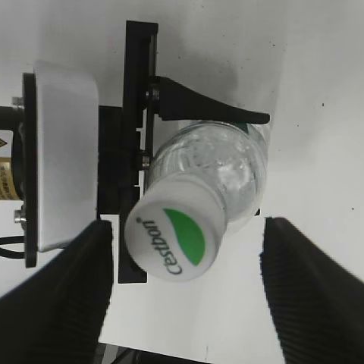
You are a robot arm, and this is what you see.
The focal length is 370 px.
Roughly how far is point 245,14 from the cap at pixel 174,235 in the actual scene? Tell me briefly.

Straight-line distance, point 245,14 to the cap at pixel 174,235: 20 centimetres.

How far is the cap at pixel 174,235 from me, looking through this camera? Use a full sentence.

The range from the camera to the cap at pixel 174,235 is 12 centimetres.

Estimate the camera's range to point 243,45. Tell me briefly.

The z-distance from the camera to point 243,45 is 26 centimetres.

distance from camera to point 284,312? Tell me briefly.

Judging by eye, point 284,312 is 10 centimetres from the camera.

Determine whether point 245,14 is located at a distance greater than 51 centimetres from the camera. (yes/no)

No

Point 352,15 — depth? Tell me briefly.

Point 352,15 has a depth from the camera of 24 centimetres.

